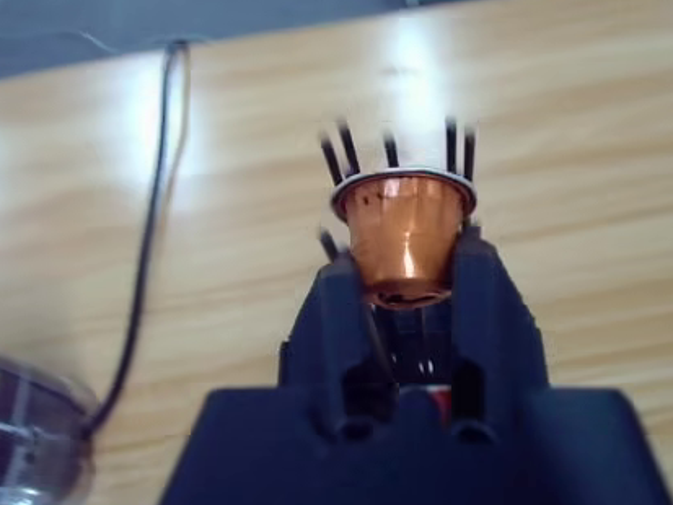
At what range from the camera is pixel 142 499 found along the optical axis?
30.9 cm

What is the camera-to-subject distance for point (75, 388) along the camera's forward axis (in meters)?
0.337

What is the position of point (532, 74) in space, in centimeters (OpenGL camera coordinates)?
(17.5, 16.1, -42.1)

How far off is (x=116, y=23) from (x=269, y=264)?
6.216 feet

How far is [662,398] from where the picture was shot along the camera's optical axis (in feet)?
0.898

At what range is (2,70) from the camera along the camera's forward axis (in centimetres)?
188.1

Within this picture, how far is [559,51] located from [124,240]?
0.408m

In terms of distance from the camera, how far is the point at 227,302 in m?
0.365

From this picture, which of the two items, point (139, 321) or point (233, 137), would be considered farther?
point (233, 137)

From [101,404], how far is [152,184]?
178 millimetres

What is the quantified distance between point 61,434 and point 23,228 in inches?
7.89

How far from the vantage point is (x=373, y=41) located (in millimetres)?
472

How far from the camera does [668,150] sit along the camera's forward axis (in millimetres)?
357

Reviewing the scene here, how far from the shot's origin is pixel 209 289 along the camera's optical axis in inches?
14.68

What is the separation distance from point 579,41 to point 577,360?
30.8cm

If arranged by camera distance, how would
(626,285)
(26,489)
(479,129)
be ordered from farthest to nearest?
(479,129) → (626,285) → (26,489)

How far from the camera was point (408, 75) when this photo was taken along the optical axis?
0.443 metres

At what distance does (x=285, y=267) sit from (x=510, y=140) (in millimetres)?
210

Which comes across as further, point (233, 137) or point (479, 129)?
point (233, 137)

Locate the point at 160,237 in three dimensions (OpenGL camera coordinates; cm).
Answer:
(-13.5, 1.1, -40.4)

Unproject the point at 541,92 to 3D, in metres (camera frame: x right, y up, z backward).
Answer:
(0.179, 0.142, -0.409)

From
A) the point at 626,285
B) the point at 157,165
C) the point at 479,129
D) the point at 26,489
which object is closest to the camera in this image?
the point at 26,489

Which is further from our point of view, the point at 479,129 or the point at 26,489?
the point at 479,129
